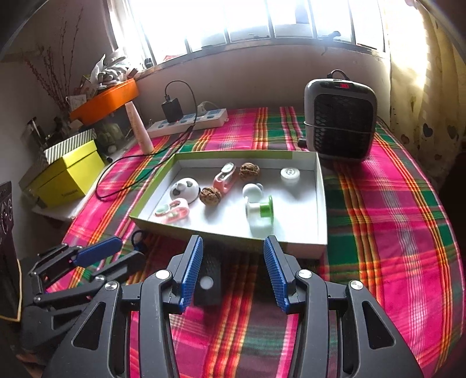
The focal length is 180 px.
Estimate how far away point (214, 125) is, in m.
0.433
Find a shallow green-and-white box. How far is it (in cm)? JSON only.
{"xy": [298, 226], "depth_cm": 19.7}
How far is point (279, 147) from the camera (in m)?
0.308
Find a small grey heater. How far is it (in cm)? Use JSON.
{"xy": [340, 109], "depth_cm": 19.6}
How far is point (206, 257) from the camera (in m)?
0.171
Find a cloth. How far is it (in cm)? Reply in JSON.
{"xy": [372, 238], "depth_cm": 15.9}
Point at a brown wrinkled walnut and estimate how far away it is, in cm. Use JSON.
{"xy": [209, 196], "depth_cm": 23.0}
